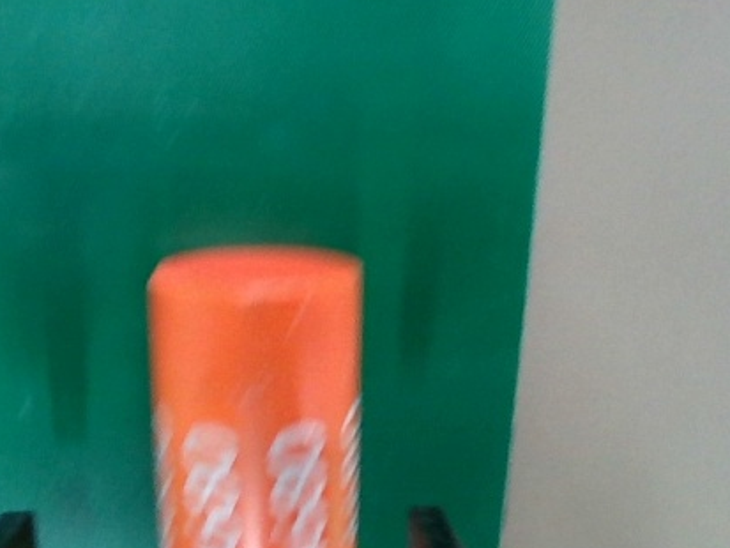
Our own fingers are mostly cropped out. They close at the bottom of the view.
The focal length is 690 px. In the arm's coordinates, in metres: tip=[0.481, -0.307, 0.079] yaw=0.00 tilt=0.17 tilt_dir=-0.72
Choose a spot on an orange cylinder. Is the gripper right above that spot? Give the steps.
Orange cylinder: at (253, 324)
Going straight down, the gripper lands at: (225, 530)
Error right in the picture ≈ 0.005 m
Error up in the picture ≈ 0.058 m
Picture right, in the arm's axes = (cos(yaw), sin(yaw)) = (cos(0.00), sin(0.00)) = (1.000, 0.000)
Picture up, in the arm's axes = (-sin(yaw), cos(yaw)) = (0.000, 1.000)
Move = error right × picture right + error up × picture up = 0.005 × (1.000, 0.000) + 0.058 × (0.000, 1.000) = (0.005, 0.058) m
New position = tip + move = (0.481, -0.307) + (0.005, 0.058) = (0.486, -0.249) m
Distance to move = √(0.005² + 0.058²) = 0.058 m
Lined up (within 0.02 m)? 0.058 ≥ 0.02, so no
